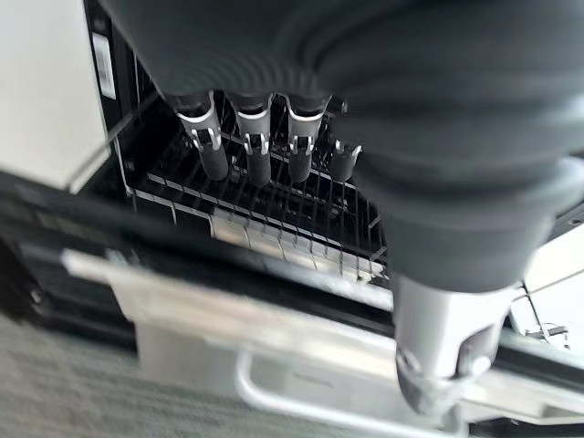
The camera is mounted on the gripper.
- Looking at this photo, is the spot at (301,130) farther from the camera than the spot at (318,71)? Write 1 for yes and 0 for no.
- 1
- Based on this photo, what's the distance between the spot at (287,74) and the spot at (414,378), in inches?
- 4.1 in
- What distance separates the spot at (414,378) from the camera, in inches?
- 3.9 in
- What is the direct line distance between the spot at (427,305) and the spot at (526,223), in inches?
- 1.2 in
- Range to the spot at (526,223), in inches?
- 2.4 in
